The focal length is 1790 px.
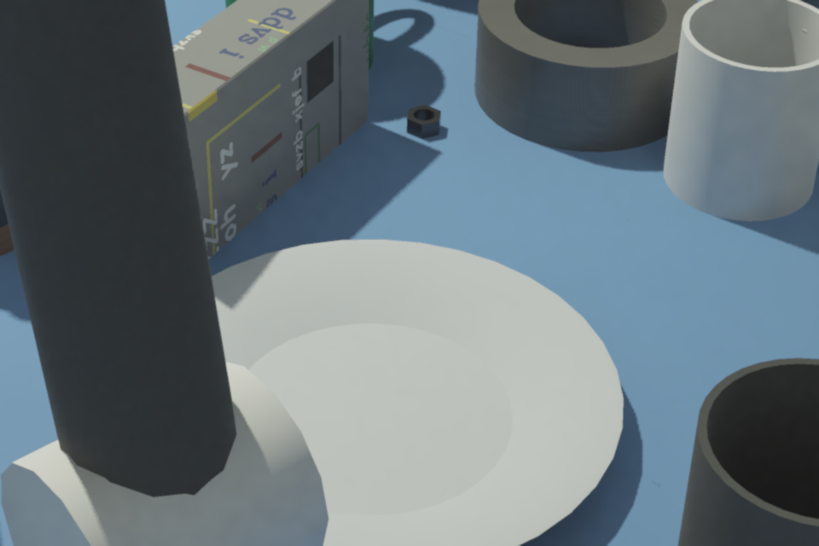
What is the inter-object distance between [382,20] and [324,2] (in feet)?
0.511

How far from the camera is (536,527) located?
0.651 metres

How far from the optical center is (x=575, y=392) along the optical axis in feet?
2.351

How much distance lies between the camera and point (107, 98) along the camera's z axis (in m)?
0.453

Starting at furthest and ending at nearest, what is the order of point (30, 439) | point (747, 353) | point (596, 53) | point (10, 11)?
point (596, 53) > point (747, 353) > point (30, 439) > point (10, 11)

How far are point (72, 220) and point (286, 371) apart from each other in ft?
0.907

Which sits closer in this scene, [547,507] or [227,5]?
[547,507]

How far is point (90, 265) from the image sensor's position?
0.474 meters

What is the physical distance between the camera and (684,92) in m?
0.818

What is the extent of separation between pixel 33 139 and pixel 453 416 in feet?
0.977

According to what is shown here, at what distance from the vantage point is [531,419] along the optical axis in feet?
2.335

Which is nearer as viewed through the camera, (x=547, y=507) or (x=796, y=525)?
(x=796, y=525)

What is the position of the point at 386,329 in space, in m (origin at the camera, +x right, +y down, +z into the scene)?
(-0.010, 0.024, 0.759)

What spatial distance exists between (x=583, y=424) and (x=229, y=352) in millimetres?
150

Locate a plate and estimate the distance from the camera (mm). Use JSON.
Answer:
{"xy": [426, 388], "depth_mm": 730}

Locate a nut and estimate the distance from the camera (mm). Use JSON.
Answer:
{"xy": [423, 121], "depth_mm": 879}

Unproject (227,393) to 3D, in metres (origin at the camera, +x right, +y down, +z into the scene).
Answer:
(-0.053, 0.035, 0.522)

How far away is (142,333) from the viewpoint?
487 mm

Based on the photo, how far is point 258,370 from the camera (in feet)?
2.416
